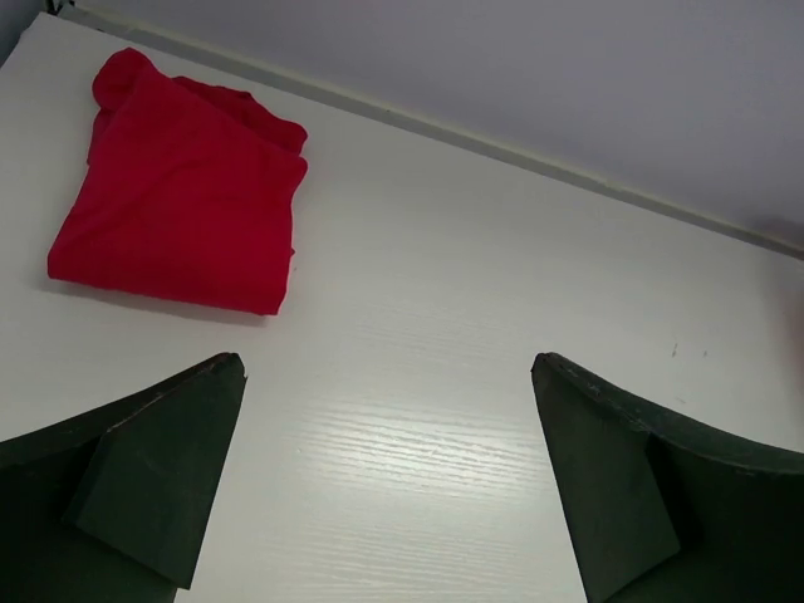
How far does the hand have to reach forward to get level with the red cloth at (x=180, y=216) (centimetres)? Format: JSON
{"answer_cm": 17.1}
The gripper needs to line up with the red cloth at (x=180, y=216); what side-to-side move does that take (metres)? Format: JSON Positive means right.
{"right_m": -0.143}
